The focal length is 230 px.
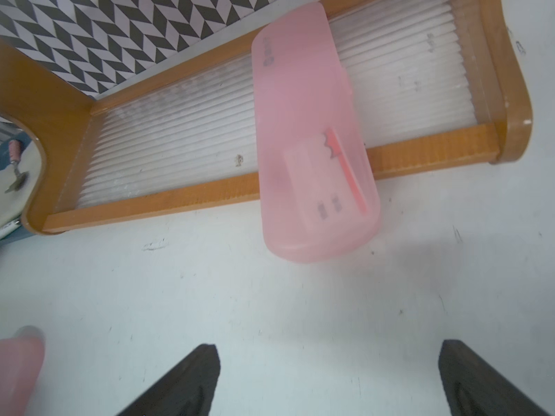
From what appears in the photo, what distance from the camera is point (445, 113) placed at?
141 millimetres

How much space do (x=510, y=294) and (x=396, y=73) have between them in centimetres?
15.3

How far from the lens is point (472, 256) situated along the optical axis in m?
0.120

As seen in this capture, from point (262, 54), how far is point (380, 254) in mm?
180

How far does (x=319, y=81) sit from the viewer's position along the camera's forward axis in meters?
0.166

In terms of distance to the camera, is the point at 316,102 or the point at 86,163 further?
the point at 86,163

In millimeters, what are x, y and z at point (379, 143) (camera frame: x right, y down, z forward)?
(72, -42, 157)

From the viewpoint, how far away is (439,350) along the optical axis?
0.113 m

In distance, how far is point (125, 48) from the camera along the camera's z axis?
0.376 m

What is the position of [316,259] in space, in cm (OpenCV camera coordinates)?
(2.5, 2.9, 14.0)

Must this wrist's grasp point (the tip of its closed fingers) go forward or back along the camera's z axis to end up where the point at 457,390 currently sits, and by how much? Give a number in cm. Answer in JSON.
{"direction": "back", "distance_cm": 2.3}

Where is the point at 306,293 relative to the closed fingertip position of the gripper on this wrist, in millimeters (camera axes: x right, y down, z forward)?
(4, 2, 66)

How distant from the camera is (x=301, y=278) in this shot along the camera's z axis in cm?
16.2

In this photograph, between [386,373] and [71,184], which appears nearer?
[386,373]

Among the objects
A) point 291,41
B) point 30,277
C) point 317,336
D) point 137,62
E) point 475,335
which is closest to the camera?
point 475,335

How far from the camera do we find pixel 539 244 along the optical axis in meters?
0.108

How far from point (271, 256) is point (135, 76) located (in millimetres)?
392

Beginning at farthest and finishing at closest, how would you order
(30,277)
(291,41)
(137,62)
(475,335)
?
(137,62), (30,277), (291,41), (475,335)

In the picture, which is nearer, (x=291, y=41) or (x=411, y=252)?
(x=411, y=252)

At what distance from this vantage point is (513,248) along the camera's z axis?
0.112 metres

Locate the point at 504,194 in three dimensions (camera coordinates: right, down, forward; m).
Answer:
(0.133, -0.008, 0.121)

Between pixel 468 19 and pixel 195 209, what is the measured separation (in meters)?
0.248

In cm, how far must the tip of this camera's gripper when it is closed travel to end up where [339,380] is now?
6.1

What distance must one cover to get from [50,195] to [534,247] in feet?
1.531

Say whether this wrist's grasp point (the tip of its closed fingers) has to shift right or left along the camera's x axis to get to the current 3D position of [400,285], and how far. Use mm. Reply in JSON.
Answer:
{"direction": "right", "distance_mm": 57}

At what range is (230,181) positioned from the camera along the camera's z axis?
0.190 metres

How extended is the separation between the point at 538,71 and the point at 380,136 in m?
0.103
